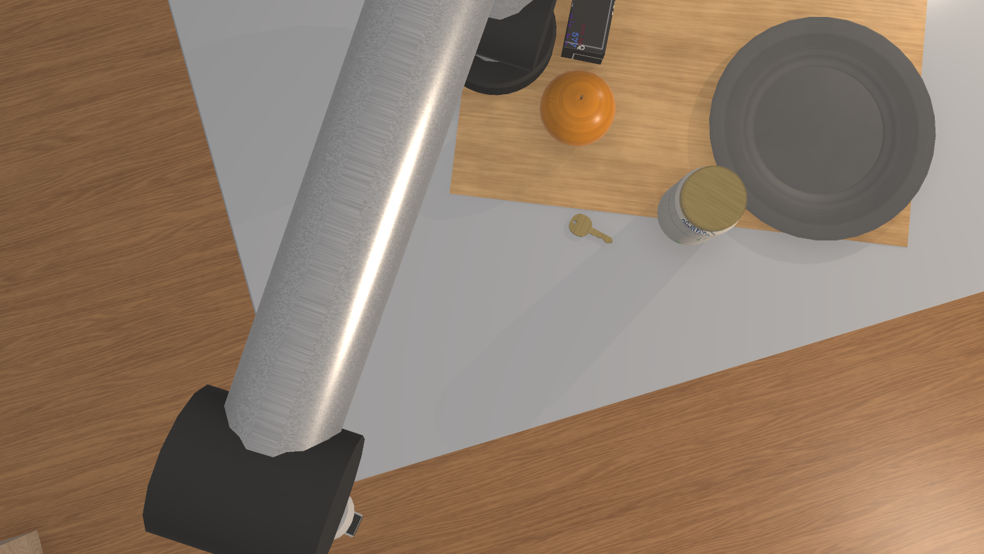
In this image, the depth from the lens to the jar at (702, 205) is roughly 864 millimeters.
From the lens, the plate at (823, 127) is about 985 millimeters away.
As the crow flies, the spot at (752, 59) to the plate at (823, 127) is 111 millimeters.
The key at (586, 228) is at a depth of 975 millimeters.
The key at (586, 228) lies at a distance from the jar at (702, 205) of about 152 millimeters.
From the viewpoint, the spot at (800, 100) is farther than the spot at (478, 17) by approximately 440 millimeters.
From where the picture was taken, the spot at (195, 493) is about 533 millimeters away.
